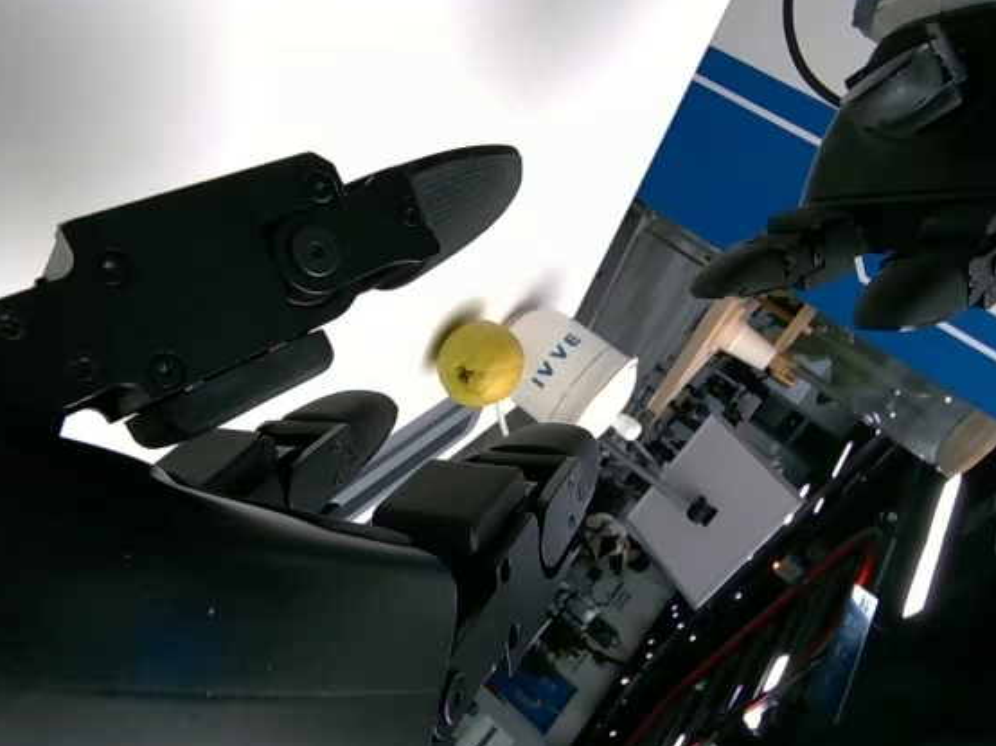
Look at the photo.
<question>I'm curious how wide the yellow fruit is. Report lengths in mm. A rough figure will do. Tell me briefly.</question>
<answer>It's about 57 mm across.</answer>
